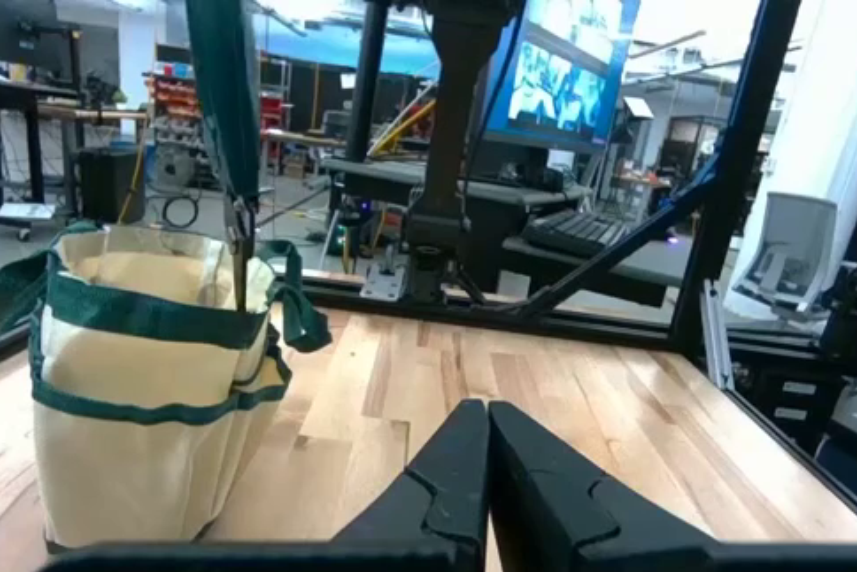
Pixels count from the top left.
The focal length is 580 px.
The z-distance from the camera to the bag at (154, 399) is 299mm.
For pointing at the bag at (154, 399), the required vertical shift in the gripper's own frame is down.
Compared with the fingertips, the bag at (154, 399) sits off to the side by 158mm left.
